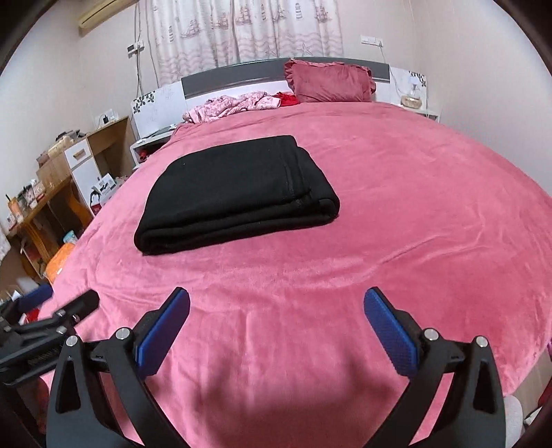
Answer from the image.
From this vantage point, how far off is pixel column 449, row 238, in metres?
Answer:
0.224
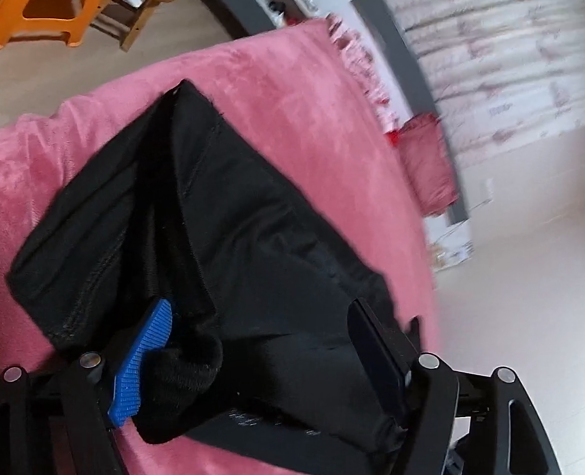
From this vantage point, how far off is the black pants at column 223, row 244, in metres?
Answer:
0.190
